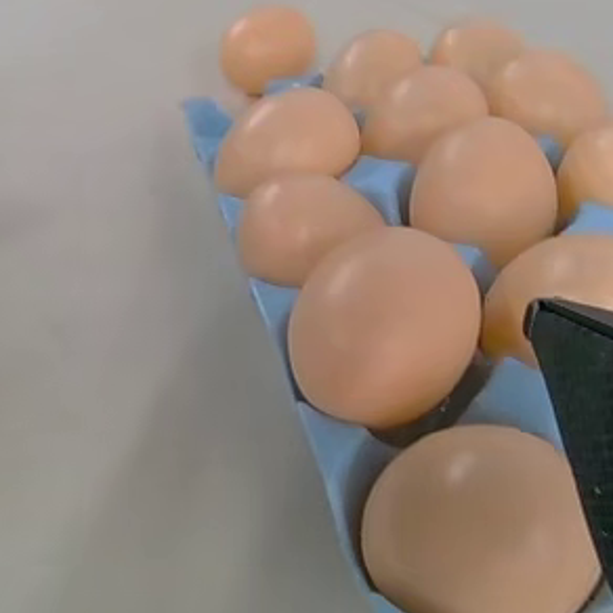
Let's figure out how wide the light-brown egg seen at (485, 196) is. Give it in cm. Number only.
4.1

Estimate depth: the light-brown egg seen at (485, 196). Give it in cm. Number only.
22.9

